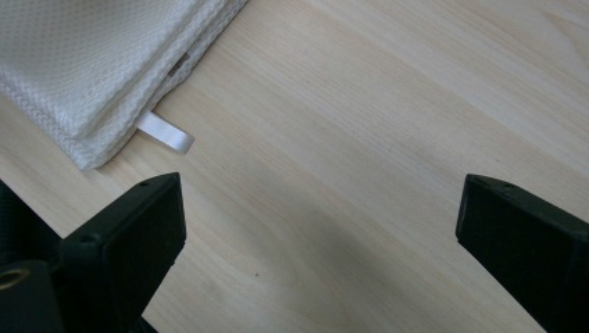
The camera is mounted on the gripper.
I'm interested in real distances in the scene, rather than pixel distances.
Please determine how far apart the spot at pixel column 379, row 168 and the spot at pixel column 410, row 164 are. Reply in plain English.
Answer:
It comes to 1.6 cm.
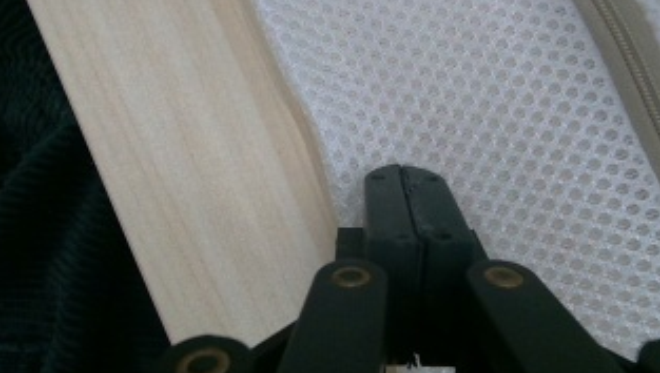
Please determine how far apart the spot at pixel column 277, row 264 and the spot at pixel column 545, row 190 are. Reply in plain English.
Answer:
It comes to 6.4 cm.
